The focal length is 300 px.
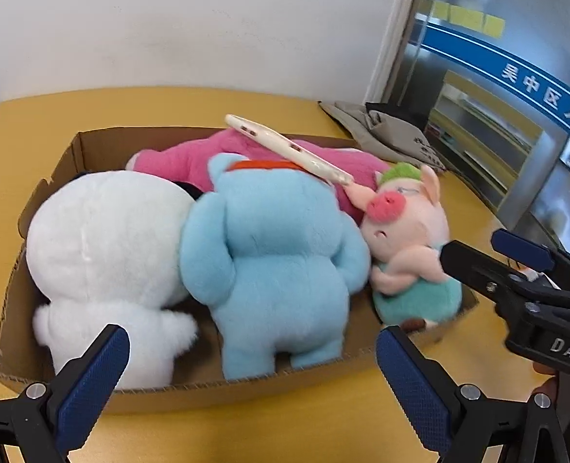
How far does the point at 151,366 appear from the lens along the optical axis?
18.1 centimetres

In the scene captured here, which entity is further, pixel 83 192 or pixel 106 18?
pixel 106 18

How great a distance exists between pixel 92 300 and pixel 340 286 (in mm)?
199

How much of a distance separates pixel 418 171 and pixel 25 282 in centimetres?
41.0

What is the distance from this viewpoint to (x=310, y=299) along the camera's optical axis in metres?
0.226

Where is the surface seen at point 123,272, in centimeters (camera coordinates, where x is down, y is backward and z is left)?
(2.7, -17.8, 10.8)

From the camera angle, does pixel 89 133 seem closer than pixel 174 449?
No

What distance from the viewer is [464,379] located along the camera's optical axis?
0.971 ft

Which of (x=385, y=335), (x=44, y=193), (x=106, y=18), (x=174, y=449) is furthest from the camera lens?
(x=106, y=18)

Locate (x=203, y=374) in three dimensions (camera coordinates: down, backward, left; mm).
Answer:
(127, -235, 69)

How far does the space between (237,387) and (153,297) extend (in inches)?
3.46

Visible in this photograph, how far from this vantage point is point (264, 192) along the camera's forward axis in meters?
0.234

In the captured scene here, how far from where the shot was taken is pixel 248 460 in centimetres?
18.9

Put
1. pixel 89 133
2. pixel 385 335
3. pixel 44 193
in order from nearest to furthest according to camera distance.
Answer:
pixel 385 335, pixel 44 193, pixel 89 133

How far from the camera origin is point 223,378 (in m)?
0.237

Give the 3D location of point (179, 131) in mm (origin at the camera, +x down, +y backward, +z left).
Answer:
(-147, -395, 150)

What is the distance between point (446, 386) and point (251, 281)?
0.169 metres

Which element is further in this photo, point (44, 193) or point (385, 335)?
point (44, 193)

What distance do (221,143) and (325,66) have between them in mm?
782

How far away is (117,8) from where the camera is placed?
573 mm

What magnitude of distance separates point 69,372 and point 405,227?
281 millimetres

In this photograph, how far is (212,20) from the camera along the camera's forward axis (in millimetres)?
711

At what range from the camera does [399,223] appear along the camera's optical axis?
27.8 cm
